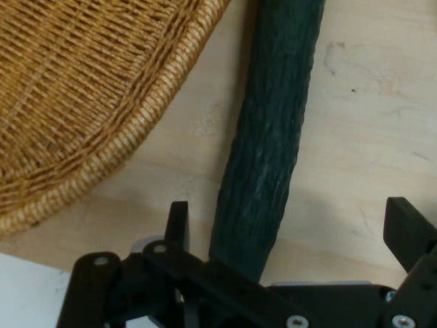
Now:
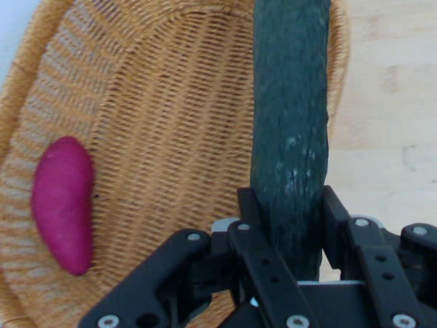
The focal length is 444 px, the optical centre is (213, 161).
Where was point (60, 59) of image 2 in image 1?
out of view
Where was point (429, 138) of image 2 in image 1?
[362, 39]
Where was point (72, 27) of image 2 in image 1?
out of view
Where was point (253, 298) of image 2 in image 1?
on the gripper
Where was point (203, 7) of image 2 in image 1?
out of view
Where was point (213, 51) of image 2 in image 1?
out of view
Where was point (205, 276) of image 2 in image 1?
moved
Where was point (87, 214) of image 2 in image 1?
out of view
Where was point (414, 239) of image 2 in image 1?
moved
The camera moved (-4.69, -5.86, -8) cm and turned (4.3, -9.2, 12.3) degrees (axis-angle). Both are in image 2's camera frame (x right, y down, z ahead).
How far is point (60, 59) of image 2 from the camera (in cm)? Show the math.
Match in image 1: out of view, so can't triangulate
Depth ≈ 39.9 cm
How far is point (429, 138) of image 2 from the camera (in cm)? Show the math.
Match in image 1: (362, 39)
Lens distortion: small
Corrected for the turn = (362, 39) rotated by (-4.3, 9.2, -12.3) degrees = (414, 30)
Shift in y = 30 - 138 = -108 px
Pixels from centre = 30 - 161 = -131 px
Depth = (focal length * move down - pixels from centre * move ahead) / shift = (444 * (-5.86) - (-131) * (-8)) / (-108) = (-2601.84 - 1048) / (-108) = -3649.84 / (-108) = 33.8 cm
